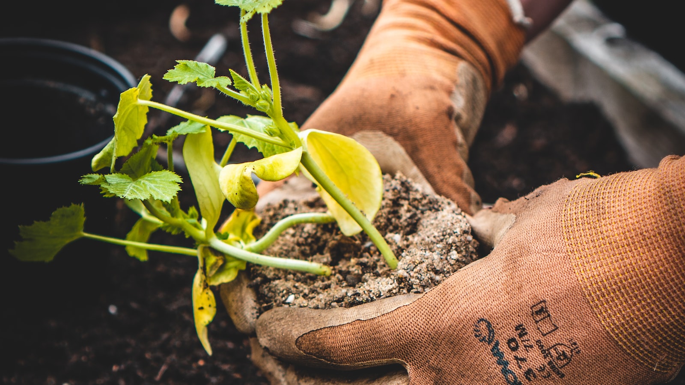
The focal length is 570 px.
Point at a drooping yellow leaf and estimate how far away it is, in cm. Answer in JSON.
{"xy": [346, 175], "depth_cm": 28.6}
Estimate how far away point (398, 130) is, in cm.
32.9
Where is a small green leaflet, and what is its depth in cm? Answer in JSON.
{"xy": [204, 175], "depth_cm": 26.7}
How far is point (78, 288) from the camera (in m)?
0.34
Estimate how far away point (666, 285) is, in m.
0.21
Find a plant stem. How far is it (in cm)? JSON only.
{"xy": [215, 122], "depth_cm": 24.0}
